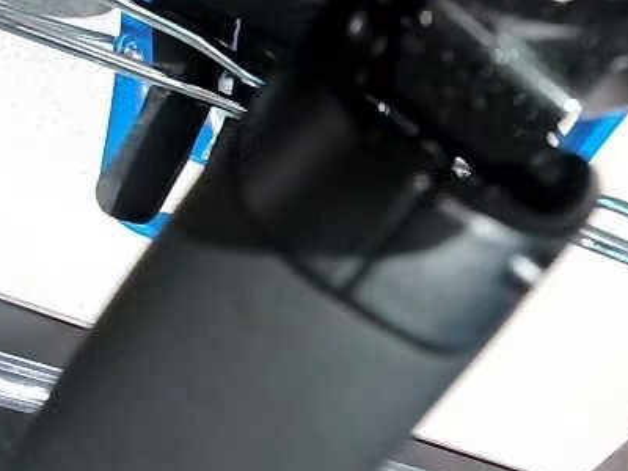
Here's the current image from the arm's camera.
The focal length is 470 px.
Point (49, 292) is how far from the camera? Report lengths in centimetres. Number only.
67.1

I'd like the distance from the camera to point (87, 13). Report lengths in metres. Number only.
0.511

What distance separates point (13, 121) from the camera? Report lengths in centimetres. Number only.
55.3

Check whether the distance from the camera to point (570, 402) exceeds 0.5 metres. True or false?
True.

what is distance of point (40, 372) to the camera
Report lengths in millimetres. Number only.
603

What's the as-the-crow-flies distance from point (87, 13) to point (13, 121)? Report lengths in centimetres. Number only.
14.6

